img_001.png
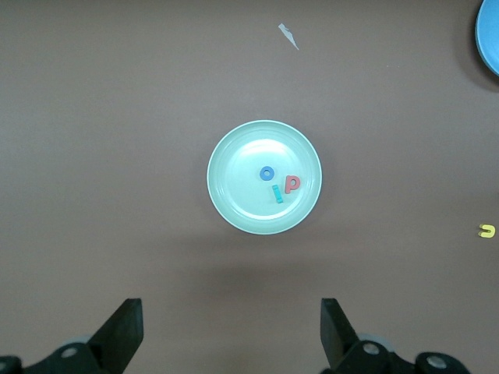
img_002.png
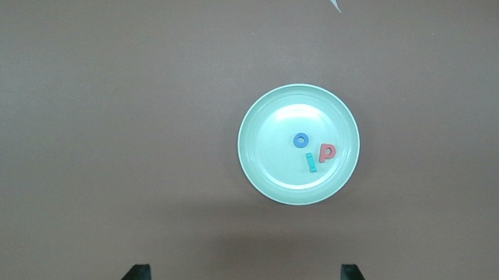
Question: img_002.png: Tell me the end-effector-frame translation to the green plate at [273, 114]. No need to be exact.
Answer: The green plate at [273, 114] is 2 cm to the right, 9 cm up and 38 cm forward.

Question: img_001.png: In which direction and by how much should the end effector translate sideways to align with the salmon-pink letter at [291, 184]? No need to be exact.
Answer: 8 cm to the right.

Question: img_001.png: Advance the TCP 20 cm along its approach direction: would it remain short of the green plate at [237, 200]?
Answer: Yes

